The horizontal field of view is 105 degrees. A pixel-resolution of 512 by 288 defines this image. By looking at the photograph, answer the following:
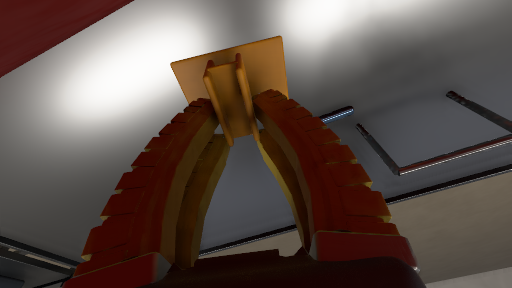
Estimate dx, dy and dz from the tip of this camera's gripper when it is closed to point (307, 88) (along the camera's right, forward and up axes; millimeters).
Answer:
(95, 176, 76)

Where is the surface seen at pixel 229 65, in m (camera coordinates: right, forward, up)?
(-0.014, 0.107, 0.043)

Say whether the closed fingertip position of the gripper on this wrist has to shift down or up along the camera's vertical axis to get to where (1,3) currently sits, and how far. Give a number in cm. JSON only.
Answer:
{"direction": "up", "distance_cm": 3.5}

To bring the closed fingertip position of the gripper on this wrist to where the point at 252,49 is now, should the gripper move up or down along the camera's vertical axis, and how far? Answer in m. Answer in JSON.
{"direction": "up", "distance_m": 0.050}

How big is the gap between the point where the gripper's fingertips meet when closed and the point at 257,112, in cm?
2.4

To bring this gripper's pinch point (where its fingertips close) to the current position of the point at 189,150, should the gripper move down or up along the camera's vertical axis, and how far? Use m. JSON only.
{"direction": "down", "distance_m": 0.017}

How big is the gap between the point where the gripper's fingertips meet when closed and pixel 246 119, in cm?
1.5

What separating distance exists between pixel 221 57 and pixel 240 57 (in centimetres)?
2.7

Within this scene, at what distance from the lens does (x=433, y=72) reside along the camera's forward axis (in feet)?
1.061

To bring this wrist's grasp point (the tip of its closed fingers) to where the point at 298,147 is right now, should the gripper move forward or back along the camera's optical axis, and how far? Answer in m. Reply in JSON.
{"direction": "back", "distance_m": 0.056}

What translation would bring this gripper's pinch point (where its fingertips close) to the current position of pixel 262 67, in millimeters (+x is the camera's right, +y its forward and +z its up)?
(16, -2, 41)

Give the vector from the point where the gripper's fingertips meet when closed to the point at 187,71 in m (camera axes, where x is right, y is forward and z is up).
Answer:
(-0.037, -0.005, 0.037)

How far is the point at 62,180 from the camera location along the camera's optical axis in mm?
404

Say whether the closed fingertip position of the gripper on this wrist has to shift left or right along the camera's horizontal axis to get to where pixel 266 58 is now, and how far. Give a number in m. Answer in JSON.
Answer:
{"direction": "right", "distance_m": 0.019}

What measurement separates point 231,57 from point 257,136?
5.9cm

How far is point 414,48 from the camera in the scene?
0.295 metres

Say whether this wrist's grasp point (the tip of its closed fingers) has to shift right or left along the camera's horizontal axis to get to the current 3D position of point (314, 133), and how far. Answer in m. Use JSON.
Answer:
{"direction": "right", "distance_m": 0.039}

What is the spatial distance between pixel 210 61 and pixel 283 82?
2.30 inches

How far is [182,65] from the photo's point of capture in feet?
0.452

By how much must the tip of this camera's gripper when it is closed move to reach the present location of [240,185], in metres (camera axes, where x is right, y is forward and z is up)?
(-0.025, 0.320, -0.112)
